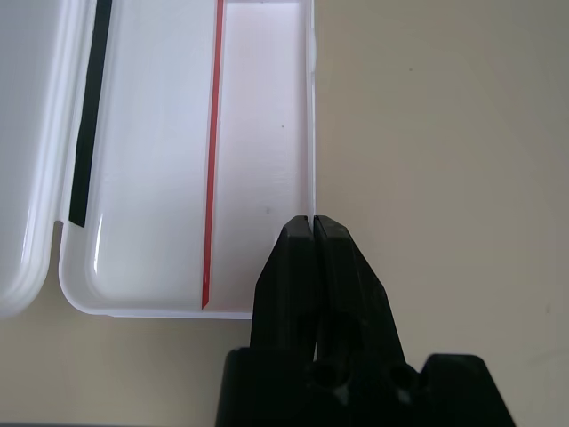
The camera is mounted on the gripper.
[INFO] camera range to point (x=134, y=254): 135 mm
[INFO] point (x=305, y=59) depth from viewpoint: 159 mm
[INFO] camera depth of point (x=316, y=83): 163 mm
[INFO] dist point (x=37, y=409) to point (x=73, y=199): 83 mm
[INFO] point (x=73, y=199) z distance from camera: 136 mm
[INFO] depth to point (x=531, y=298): 132 mm
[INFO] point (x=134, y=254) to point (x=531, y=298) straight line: 151 mm
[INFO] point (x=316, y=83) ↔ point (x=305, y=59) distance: 12 mm
